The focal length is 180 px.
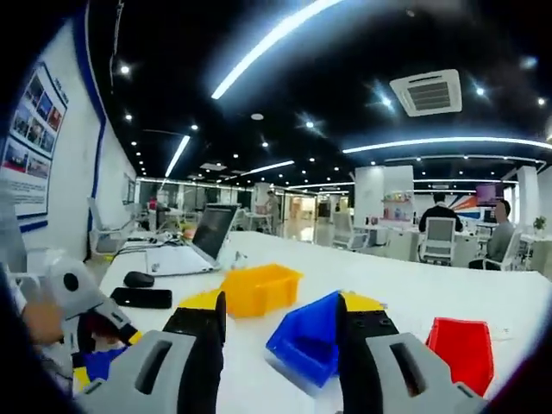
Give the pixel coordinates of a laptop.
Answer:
(194, 250)

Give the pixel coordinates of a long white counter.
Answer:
(483, 297)

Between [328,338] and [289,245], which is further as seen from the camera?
[289,245]

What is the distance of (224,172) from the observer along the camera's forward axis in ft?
16.971

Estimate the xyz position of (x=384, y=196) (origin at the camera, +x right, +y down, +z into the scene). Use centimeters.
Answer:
(230.3, -27.6, 353.5)

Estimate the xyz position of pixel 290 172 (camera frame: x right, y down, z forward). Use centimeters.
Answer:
(30.6, -103.7, 519.2)

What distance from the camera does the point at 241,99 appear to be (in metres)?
2.556

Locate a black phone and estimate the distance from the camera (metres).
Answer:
(141, 297), 0.294 metres

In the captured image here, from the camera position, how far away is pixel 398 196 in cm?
328.0

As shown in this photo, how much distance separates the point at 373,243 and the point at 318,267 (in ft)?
12.614

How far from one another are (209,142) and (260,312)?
4636 millimetres

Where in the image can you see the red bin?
(461,349)

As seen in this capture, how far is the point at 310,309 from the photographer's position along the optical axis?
26.8cm

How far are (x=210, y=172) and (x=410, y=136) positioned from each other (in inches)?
209.79

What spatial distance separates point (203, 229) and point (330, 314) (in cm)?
67.5

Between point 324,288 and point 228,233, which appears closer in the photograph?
point 324,288

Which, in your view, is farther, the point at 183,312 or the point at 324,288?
the point at 324,288

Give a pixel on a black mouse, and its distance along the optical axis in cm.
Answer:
(138, 279), 35.5 cm

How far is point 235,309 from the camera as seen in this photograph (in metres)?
0.343

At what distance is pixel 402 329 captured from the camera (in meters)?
0.246

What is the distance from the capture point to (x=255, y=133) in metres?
3.742

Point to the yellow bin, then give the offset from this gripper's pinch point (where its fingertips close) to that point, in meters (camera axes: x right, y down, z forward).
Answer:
(259, 287), offset (-0.053, 0.105, 0.217)

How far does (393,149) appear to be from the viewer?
3662 mm
